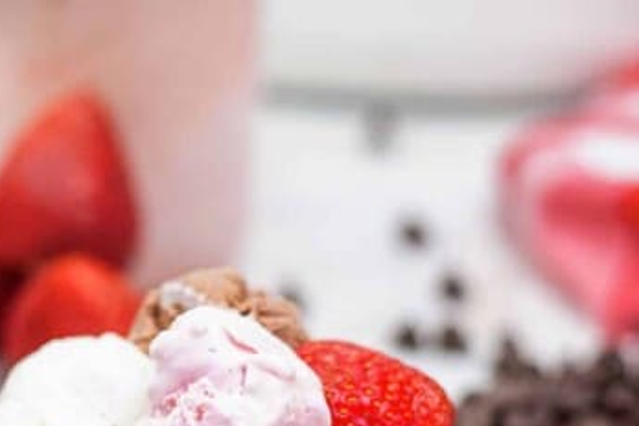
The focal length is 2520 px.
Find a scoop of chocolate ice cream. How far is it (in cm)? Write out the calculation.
Position in the image: (214, 295)
Edge pixels: (142, 303), (297, 308)
Span in the image = sqrt((297 - 142)^2 + (308 - 303)^2) = 155 px
Physical span ≈ 3.1 cm
Depth = focal length * physical span / span in the image = 2520 * 3.1 / 155 = 50.4 cm
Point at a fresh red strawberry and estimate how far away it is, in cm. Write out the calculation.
Position in the image: (63, 190)
Edge pixels: (24, 268), (100, 102)
Span in the image = sqrt((100 - 24)^2 + (268 - 102)^2) = 183 px
Physical span ≈ 4.6 cm
Depth = focal length * physical span / span in the image = 2520 * 4.6 / 183 = 63.3 cm
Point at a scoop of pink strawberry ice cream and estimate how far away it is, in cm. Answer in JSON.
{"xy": [232, 423], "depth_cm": 47.1}
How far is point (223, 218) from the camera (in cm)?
67.4
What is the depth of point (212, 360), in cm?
47.4
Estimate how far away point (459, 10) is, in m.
0.79
